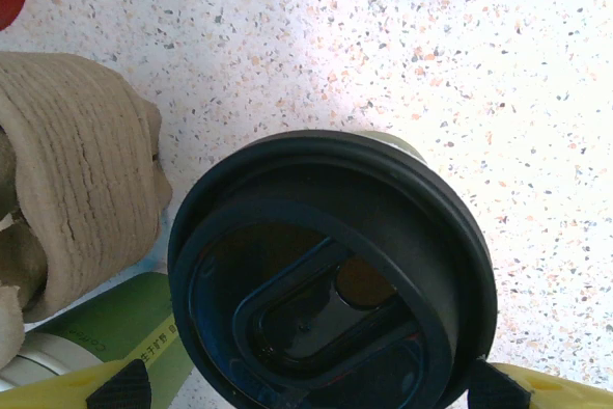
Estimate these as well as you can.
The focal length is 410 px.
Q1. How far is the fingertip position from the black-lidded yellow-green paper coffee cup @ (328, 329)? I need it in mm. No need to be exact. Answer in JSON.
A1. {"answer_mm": 14}

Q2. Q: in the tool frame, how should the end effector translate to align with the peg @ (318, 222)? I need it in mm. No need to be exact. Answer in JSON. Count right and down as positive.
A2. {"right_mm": null, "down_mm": null}

